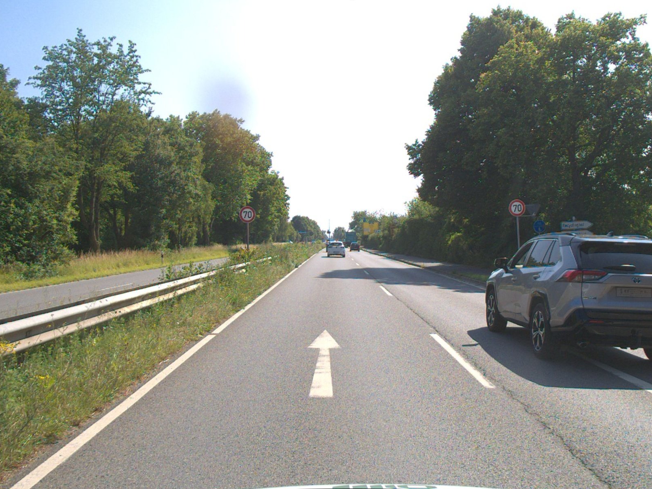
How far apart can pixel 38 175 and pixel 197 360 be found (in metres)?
25.5

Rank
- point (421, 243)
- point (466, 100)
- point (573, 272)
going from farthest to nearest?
point (421, 243), point (466, 100), point (573, 272)

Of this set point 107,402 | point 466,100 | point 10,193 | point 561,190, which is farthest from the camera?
point 466,100

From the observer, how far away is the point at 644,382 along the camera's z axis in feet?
24.5

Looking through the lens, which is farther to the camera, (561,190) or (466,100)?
(466,100)

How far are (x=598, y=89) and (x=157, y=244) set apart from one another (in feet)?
126

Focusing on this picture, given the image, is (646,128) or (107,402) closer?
(107,402)

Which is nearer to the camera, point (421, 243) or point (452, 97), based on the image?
point (452, 97)

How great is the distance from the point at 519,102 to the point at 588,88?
6325 mm

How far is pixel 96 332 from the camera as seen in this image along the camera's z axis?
28.1 feet

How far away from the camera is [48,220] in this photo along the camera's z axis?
32.2 m

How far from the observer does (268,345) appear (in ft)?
32.8

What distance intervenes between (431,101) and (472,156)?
208 inches

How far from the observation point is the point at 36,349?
21.6 ft

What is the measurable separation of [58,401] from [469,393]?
3.89 m

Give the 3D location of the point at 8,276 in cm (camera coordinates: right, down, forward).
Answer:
(-1357, 131, 2870)

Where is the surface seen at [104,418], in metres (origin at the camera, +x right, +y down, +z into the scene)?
(-1.96, 1.48, 5.93)

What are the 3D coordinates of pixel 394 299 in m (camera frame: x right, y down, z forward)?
(1.86, 1.41, 17.74)

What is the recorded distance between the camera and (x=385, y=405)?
246 inches

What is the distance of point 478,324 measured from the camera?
1249 cm

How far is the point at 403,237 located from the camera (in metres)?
79.4

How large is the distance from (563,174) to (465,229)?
53.7 feet

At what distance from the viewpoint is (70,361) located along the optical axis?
22.6 ft
